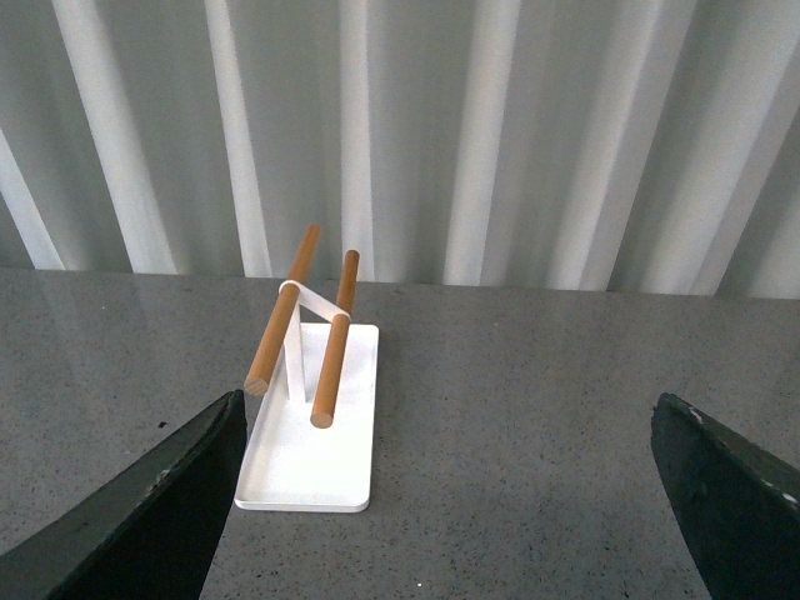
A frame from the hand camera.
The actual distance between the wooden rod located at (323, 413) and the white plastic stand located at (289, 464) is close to 124 millimetres.
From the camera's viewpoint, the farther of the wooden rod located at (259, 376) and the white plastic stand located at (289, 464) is the white plastic stand.
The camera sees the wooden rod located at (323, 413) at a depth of 329 millimetres.
